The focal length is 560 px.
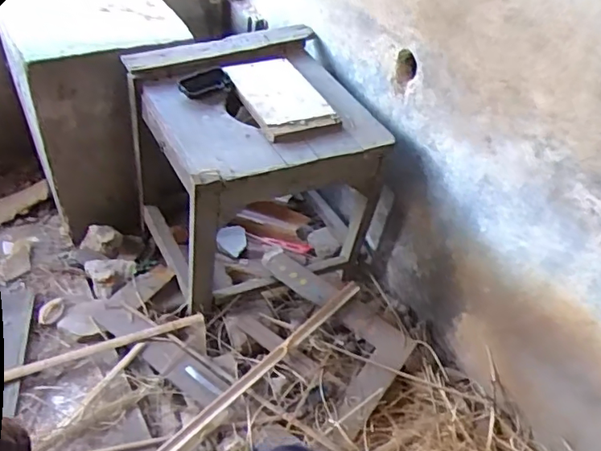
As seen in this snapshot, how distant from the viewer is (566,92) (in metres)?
0.81

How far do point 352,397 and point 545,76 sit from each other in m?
0.69

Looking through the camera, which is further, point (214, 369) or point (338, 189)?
point (338, 189)

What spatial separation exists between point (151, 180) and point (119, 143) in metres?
0.12

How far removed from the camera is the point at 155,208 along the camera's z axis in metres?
1.40

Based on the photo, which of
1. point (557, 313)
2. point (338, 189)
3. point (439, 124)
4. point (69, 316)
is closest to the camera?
point (557, 313)

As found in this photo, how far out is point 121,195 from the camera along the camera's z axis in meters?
1.37

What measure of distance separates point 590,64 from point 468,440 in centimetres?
72.4

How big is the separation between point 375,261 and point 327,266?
127 millimetres

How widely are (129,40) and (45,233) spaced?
524 millimetres

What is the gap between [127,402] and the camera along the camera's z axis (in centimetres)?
109.2

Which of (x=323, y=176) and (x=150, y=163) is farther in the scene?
(x=150, y=163)

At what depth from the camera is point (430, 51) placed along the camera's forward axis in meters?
1.04

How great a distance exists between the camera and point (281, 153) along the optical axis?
1081 mm

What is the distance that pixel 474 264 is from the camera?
3.658 ft

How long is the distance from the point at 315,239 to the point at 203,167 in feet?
1.82

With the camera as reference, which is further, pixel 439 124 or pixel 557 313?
pixel 439 124

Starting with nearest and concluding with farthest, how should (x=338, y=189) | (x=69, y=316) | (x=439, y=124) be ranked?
(x=439, y=124) < (x=69, y=316) < (x=338, y=189)

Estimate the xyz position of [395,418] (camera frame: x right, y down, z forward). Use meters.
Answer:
(0.191, 0.388, 1.134)

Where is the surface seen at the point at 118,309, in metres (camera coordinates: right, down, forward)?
(-0.392, 0.181, 1.212)

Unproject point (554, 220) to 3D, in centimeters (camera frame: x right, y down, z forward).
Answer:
(41.2, -0.8, 91.1)

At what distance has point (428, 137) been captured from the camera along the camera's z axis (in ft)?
3.69

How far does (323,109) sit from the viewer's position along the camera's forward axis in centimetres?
114.3
